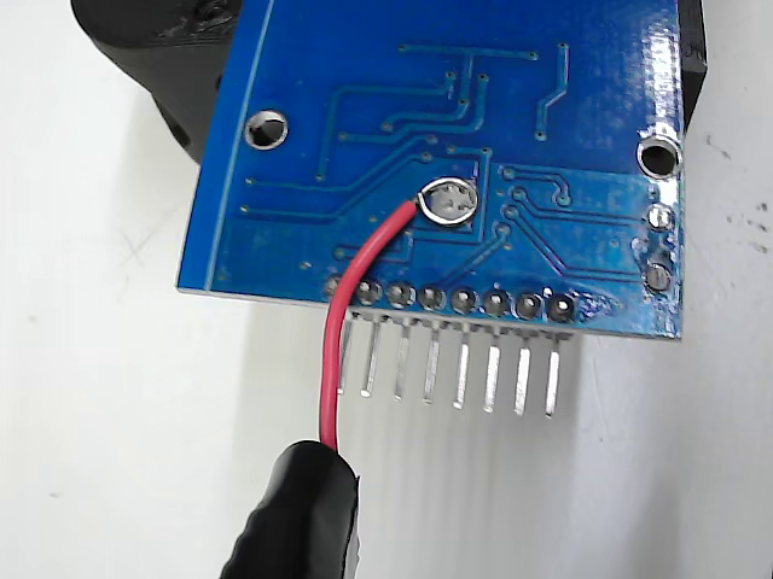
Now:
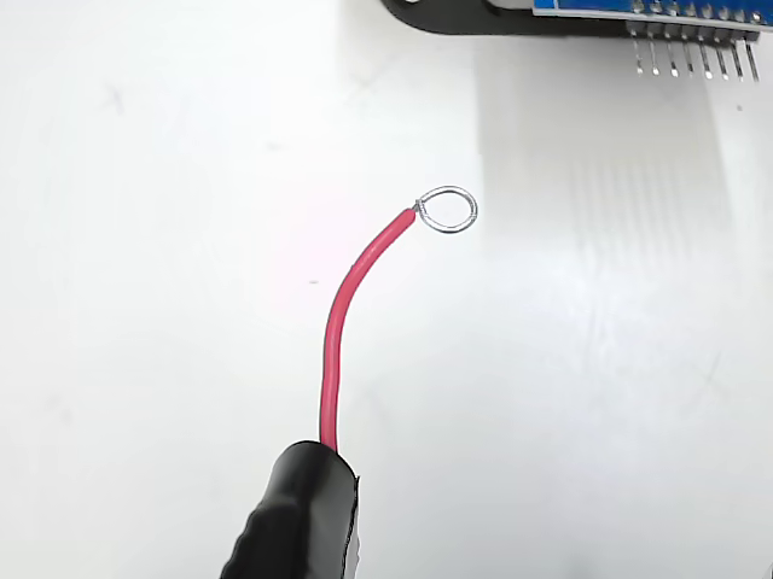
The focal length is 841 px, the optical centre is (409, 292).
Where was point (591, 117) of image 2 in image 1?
[392, 328]
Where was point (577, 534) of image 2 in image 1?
out of view
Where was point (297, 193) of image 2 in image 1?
[47, 391]
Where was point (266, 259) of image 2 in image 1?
[14, 465]
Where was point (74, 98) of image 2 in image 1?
out of view
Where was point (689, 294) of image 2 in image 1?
out of view
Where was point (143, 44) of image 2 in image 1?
out of view
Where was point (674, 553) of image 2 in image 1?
out of view
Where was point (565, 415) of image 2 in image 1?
out of view
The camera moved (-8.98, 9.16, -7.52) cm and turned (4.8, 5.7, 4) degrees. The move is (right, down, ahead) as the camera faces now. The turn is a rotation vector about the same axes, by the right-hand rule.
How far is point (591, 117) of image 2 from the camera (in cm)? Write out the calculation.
In image 1: (392, 328)
Lens distortion: too large to triangulate
Estimated depth ≈ 28.9 cm
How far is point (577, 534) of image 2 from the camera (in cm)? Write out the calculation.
In image 1: out of view, so can't triangulate
Estimated depth ≈ 23.7 cm
